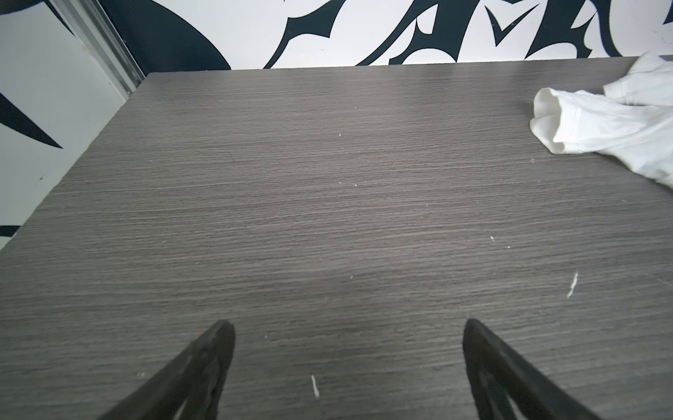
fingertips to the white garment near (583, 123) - 31.6 centimetres.
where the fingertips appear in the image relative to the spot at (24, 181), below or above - Below.
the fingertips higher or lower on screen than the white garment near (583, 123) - Lower.
